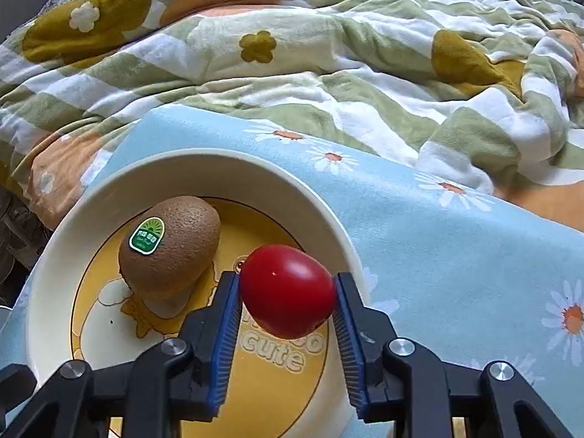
A gripper closing on the small red tomato near [287, 289] needs an opening of about 3.5 cm.
In this image, the depth of the small red tomato near [287, 289] is roughly 10.5 cm.
